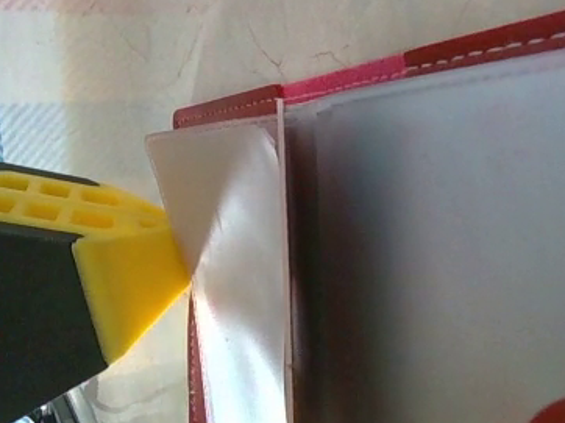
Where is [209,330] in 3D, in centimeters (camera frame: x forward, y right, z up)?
(15.3, -1.8, -3.0)

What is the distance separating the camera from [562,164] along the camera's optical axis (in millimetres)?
62

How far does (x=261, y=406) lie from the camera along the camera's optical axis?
0.130m

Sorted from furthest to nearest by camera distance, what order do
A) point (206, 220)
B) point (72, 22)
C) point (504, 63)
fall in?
point (72, 22), point (206, 220), point (504, 63)

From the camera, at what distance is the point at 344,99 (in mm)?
93

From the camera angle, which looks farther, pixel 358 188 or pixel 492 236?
pixel 358 188

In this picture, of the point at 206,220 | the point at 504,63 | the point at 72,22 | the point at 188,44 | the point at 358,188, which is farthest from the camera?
the point at 72,22

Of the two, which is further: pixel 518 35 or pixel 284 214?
pixel 284 214

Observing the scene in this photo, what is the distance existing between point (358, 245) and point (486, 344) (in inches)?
1.06

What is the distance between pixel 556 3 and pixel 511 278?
0.033m

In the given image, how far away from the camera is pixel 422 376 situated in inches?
3.35

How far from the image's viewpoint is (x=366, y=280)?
94 mm

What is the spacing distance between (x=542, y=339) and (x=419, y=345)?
0.84 inches

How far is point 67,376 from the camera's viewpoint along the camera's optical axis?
0.493 ft

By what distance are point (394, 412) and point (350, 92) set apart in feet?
0.160

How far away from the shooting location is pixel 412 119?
8.1 centimetres

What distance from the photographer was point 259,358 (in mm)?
125

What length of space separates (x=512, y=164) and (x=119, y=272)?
4.17 inches

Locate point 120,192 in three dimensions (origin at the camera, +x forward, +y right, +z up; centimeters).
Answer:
(17.9, -4.7, 0.5)

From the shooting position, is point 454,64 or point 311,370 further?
point 311,370

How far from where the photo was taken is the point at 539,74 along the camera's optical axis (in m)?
0.064

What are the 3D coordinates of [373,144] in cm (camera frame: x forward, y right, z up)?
(8.8, 1.3, 0.9)
